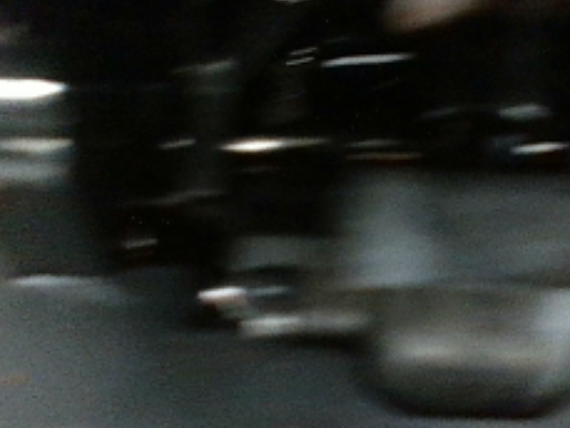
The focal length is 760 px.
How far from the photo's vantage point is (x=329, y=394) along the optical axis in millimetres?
81

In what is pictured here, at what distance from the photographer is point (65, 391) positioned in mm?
82

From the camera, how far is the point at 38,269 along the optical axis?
0.09 metres

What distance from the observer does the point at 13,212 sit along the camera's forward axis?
88mm

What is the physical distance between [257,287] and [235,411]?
0.01 metres

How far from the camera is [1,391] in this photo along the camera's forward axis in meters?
0.08

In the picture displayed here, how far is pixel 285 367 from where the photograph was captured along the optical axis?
3.24 inches

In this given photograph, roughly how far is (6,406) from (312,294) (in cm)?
3.4

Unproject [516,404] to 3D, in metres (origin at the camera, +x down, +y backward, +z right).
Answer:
(0.020, -0.079, 0.024)

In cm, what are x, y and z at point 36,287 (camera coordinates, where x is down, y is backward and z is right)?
(0.8, -8.9, -2.8)

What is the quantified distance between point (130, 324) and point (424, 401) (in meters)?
0.03

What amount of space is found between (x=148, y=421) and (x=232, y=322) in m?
0.01

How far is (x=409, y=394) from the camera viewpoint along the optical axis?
3.14 inches

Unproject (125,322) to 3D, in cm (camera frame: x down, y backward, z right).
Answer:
(1.2, -8.6, -1.8)

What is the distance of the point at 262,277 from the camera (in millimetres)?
86

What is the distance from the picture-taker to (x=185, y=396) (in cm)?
8.1

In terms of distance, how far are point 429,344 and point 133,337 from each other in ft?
0.11
